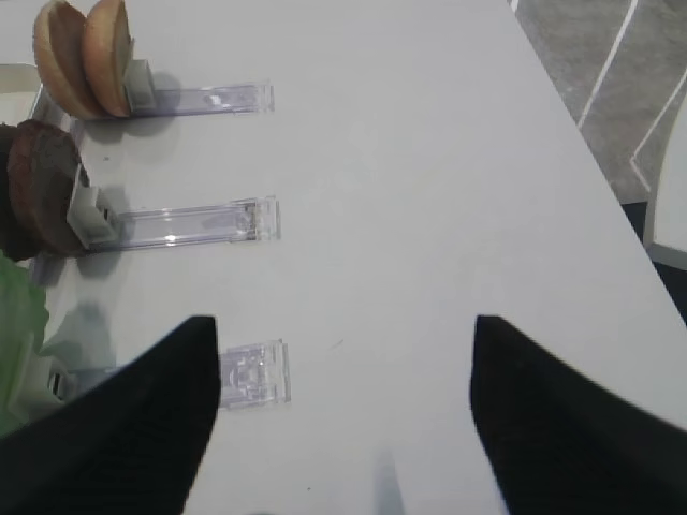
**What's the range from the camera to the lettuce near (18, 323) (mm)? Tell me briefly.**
Somewhere near 295 millimeters.

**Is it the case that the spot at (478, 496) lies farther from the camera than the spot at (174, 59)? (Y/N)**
N.

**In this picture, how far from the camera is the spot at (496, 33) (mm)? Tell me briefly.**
Estimated at 565 millimeters.

